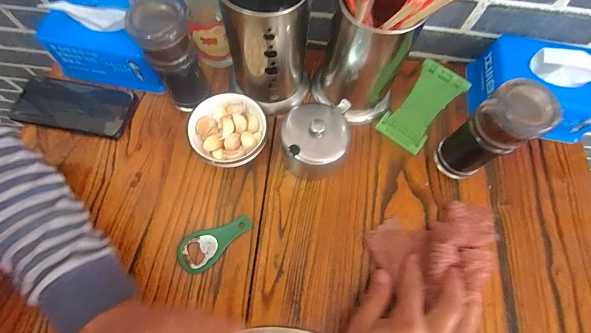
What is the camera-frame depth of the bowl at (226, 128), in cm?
38.7
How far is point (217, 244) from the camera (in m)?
0.358
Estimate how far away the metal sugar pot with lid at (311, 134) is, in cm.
36.8
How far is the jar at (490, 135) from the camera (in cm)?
34.5
